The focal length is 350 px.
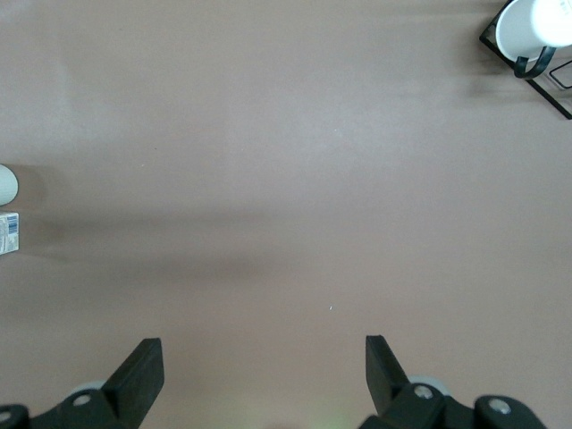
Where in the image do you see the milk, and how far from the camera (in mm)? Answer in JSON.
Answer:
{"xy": [7, 232], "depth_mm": 624}

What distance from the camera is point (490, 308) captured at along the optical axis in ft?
2.173

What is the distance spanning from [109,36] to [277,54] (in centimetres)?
29.4

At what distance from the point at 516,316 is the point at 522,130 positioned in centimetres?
35.4

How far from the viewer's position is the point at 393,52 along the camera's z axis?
596 millimetres

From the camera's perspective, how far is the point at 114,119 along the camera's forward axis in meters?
0.616

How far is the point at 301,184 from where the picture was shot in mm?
631

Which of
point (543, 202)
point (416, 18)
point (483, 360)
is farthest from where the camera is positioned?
point (483, 360)

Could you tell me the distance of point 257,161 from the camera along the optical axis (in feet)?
2.052

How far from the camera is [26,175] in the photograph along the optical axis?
2.073ft

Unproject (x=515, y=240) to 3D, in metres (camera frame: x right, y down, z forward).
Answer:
(0.426, 0.047, 0.643)

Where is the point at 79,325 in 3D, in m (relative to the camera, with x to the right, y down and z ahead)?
(-0.411, 0.216, 0.673)

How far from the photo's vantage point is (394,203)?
0.635 m

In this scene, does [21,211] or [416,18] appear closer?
[416,18]

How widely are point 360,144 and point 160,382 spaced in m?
0.546

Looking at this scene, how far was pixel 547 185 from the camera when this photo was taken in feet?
2.059

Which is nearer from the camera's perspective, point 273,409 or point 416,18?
point 416,18

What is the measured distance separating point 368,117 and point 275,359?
493mm
